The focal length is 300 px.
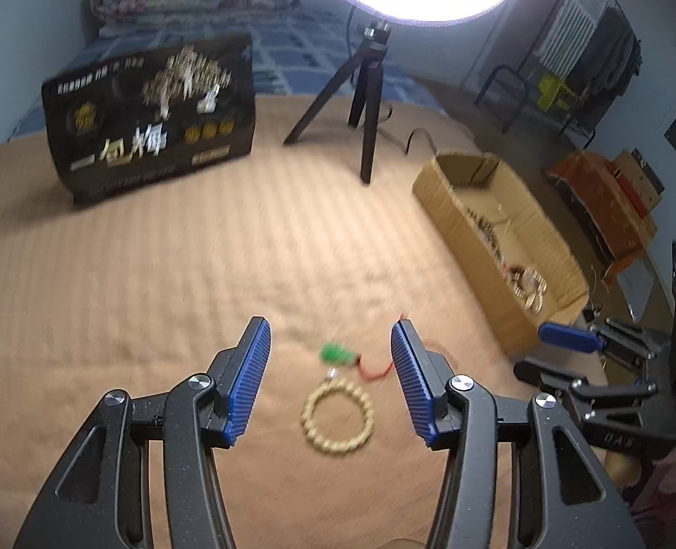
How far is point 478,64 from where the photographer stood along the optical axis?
1.57 metres

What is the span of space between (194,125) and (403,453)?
376 millimetres

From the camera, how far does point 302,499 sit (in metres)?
0.18

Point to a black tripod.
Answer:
(366,90)

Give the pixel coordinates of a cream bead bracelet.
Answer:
(336, 422)

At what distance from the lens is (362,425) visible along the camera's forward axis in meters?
0.23

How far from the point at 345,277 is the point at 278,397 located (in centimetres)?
13.1

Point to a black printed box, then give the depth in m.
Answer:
(150,114), 0.224 m

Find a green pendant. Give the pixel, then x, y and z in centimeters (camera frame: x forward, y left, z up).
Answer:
(338, 353), at (25.0, 0.0, -6.8)

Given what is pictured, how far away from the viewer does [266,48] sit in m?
0.58

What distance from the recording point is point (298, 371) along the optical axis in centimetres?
23.4

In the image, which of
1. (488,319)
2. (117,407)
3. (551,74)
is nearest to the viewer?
(117,407)

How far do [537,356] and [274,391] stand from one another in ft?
1.03

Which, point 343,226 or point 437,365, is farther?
point 343,226

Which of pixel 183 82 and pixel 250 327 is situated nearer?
pixel 250 327

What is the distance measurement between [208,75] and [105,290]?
237 millimetres

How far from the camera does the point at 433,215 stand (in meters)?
0.36

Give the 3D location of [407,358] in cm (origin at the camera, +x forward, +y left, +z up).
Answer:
(9.6, -2.3, -2.8)

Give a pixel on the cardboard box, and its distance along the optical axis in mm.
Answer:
(452, 201), 307 mm

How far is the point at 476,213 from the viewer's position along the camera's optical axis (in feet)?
1.30

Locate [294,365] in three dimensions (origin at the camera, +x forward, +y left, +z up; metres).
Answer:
(0.236, 0.035, -0.076)

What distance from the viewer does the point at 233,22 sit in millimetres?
660
